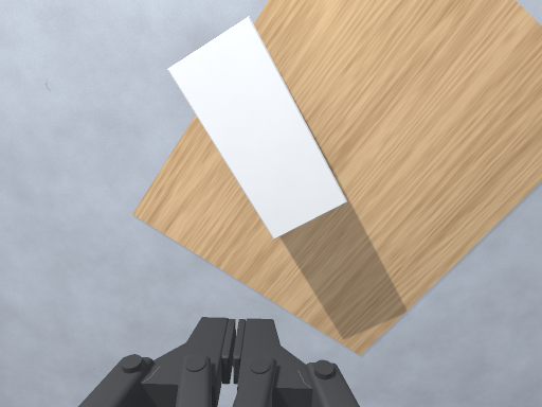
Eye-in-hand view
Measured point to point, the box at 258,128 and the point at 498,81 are 6.4 inches apart.
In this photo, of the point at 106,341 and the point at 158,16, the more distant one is the point at 106,341.
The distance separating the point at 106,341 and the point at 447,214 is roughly 11.9 inches.
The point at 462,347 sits 12.4 inches from the camera.
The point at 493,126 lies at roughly 9.7 inches from the camera.
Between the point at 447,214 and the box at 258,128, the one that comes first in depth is the box at 258,128.
